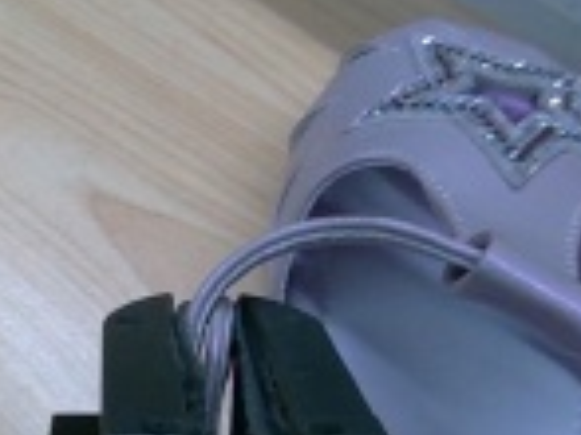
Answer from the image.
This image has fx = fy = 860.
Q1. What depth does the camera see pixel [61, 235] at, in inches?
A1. Looks like 7.1 inches.

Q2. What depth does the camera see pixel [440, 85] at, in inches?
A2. Looks like 6.2 inches.

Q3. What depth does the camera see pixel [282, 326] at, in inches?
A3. Looks like 3.9 inches.

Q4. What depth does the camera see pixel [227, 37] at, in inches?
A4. Looks like 8.8 inches.

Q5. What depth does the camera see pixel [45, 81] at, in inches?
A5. Looks like 8.1 inches.

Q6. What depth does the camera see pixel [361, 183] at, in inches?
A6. Looks like 5.6 inches.

